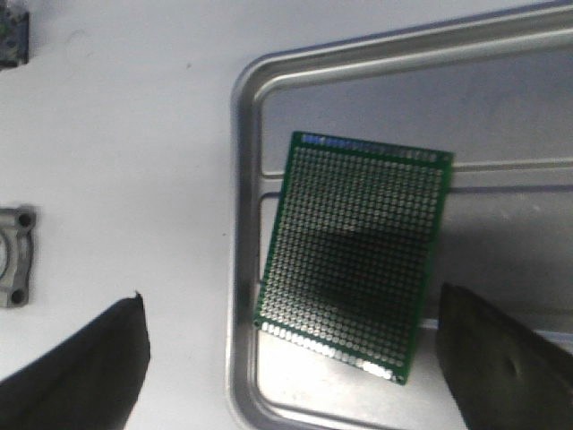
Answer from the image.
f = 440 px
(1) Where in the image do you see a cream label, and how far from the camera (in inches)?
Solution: Not in this picture
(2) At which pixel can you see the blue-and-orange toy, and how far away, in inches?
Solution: Not in view
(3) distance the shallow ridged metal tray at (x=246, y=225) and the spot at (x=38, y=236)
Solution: 5.1 in
